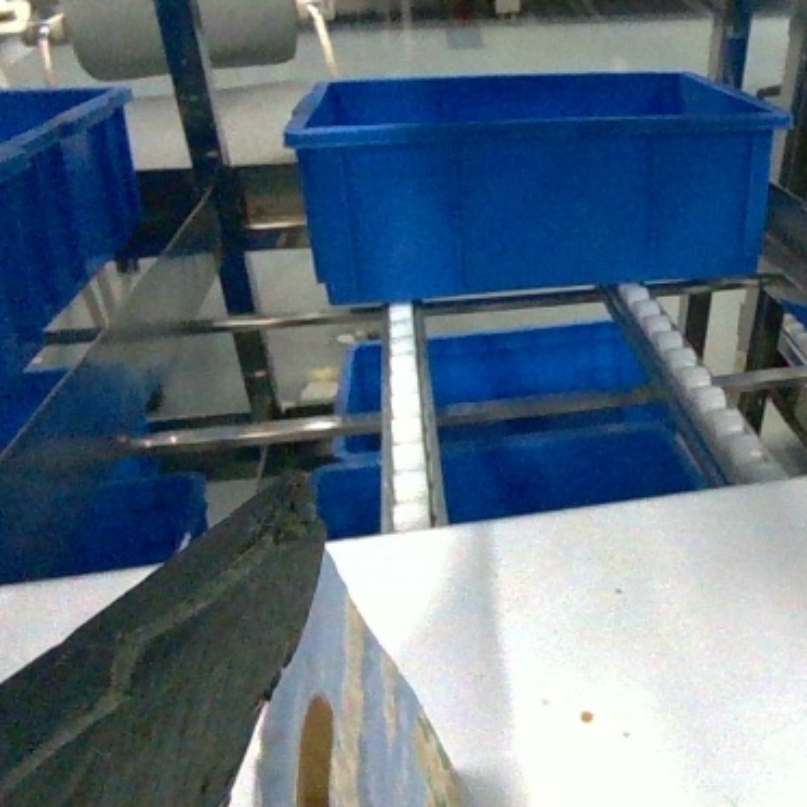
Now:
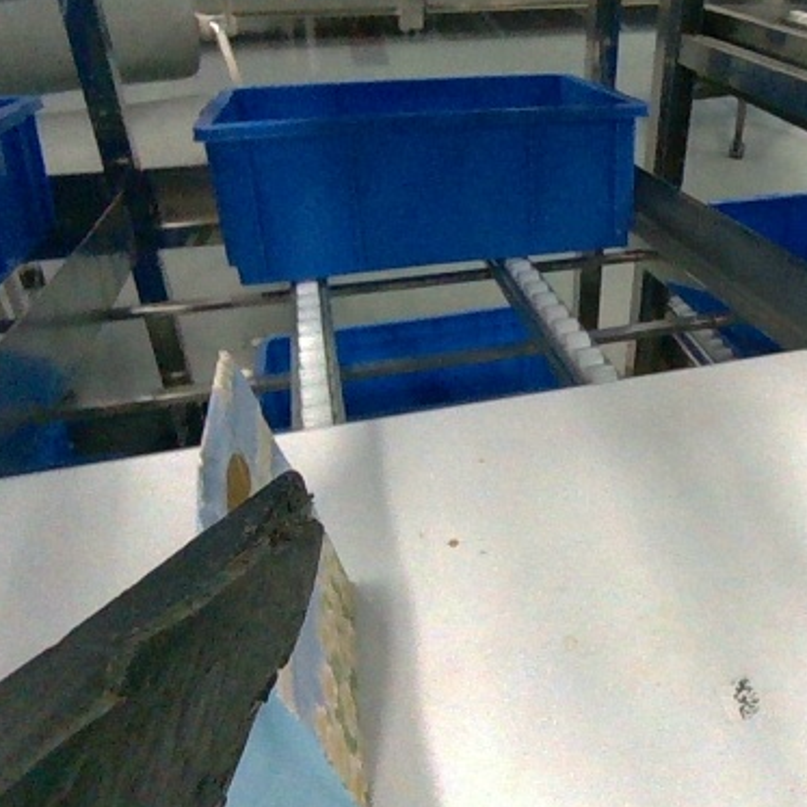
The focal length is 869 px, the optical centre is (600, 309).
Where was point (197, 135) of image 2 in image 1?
[288, 140]
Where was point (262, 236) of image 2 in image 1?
[355, 252]
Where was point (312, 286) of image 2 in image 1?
[407, 309]
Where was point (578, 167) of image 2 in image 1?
[708, 185]
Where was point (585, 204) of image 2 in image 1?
[713, 226]
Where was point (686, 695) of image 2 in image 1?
out of view
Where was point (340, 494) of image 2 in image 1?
[443, 630]
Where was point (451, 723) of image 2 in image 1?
out of view
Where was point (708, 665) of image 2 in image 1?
out of view
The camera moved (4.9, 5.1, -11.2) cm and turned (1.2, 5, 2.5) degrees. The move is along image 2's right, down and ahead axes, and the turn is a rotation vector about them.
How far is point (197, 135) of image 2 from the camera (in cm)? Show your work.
In image 1: (288, 140)
Lens distortion: small
Without the rotation = (288, 140) rotated by (-1.2, -5, -2.5) degrees = (194, 169)
Shift in y = 169 - 135 = 34 px
Pixels from centre = 169 - 309 = -140 px
Depth = (focal length × move down - pixels from centre × move ahead) / shift = (869 × 5.1 - (-140) × (-11.2)) / 34 = (4431.9 - 1568) / 34 = 2863.9 / 34 = 84.2 cm
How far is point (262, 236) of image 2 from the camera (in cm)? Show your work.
In image 1: (355, 252)
Lens distortion: small
Without the rotation = (355, 252) rotated by (-1.2, -5, -2.5) degrees = (269, 282)
Shift in y = 282 - 236 = 46 px
Pixels from centre = 282 - 309 = -27 px
Depth = (focal length × move down - pixels from centre × move ahead) / shift = (869 × 5.1 - (-27) × (-11.2)) / 46 = (4431.9 - 302.4) / 46 = 4129.5 / 46 = 89.8 cm
